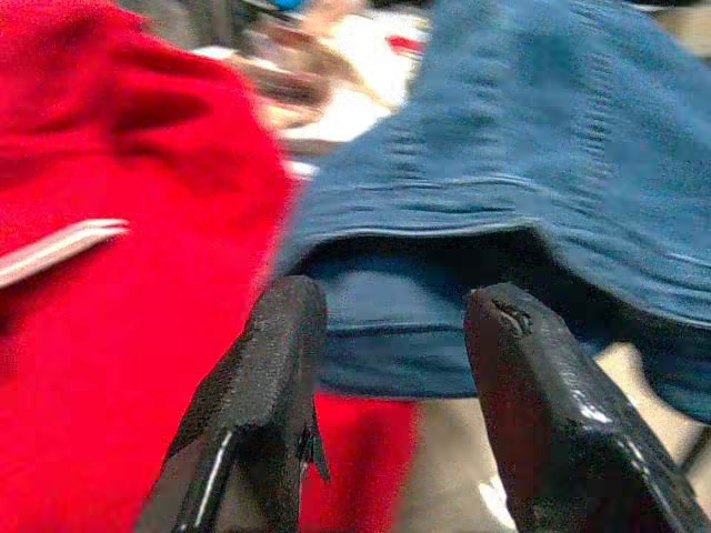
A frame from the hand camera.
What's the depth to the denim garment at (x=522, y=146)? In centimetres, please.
19.0 centimeters.
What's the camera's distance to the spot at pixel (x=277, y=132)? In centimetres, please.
27.7 centimeters.
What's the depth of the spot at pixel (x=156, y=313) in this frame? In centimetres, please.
18.8 centimeters.
